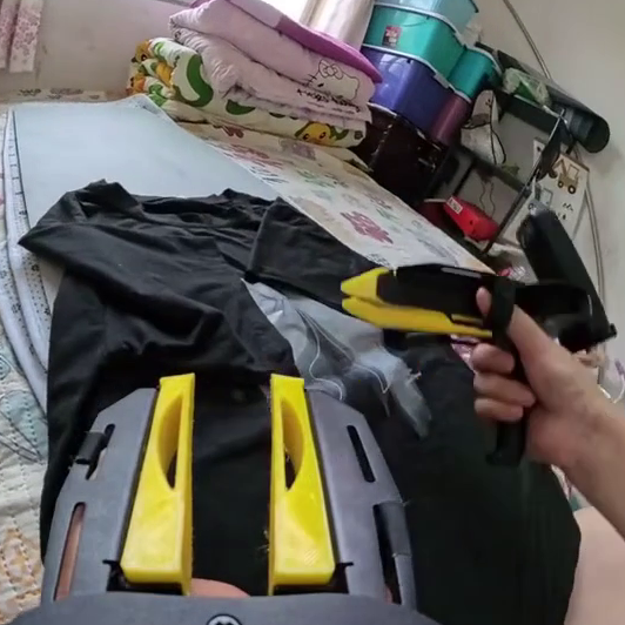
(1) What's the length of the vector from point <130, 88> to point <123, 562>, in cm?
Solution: 179.5 centimetres
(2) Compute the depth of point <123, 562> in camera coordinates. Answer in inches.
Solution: 1.8 inches
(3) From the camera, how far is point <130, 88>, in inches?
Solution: 47.9 inches
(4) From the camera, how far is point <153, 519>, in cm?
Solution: 5.7 centimetres
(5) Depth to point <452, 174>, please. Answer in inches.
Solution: 98.8 inches
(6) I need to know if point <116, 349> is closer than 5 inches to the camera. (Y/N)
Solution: N
